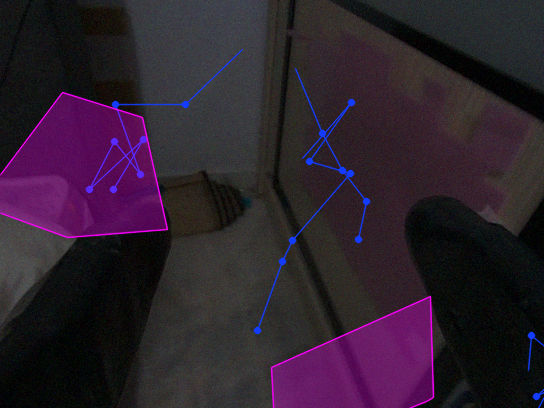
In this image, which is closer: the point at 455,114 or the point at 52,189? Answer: the point at 455,114
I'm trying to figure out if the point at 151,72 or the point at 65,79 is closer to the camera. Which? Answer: the point at 65,79
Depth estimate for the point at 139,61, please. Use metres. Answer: 1.005 m
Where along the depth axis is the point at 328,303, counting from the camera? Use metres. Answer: 0.857 m
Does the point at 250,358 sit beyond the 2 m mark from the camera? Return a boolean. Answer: false
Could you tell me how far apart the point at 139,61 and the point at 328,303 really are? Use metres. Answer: 0.782 m
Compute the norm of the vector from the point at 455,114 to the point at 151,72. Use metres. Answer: 0.847 m
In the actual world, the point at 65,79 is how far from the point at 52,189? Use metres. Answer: 0.210 m
